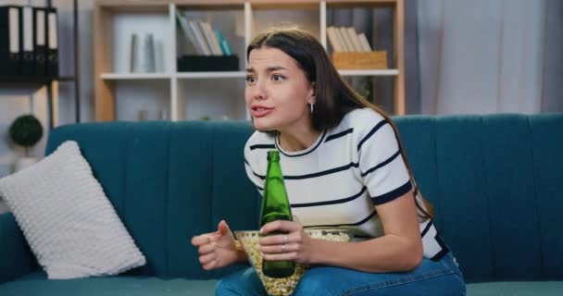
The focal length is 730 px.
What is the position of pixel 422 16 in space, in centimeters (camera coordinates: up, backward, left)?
(67, -371, -72)

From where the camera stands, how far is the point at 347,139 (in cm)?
142

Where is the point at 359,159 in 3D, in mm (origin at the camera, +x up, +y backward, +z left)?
(-22, -1390, -150)

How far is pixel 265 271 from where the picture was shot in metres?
1.23

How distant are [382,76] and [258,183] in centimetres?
220

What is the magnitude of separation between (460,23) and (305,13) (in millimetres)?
816

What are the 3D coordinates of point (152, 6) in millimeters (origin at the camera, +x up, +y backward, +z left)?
(716, -3658, 651)

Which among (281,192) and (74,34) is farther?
(74,34)

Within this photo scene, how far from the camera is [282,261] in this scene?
1206 mm

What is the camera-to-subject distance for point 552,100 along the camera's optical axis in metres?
3.42

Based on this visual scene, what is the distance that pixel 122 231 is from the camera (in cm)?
193

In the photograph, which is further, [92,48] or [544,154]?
[92,48]

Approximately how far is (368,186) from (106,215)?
2.80 ft

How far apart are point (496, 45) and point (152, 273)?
2.36 meters

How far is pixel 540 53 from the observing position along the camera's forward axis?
355 centimetres

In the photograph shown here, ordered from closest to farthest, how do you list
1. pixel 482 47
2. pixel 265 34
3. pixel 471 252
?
pixel 265 34, pixel 471 252, pixel 482 47

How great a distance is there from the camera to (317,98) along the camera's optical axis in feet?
4.66

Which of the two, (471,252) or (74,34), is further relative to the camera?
(74,34)

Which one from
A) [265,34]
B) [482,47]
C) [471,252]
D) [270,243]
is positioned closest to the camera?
[270,243]

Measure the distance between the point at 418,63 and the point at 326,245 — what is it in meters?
2.58

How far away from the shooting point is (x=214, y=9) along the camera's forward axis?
373 cm

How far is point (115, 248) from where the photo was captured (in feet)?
6.20

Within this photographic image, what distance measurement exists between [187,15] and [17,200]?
217 centimetres
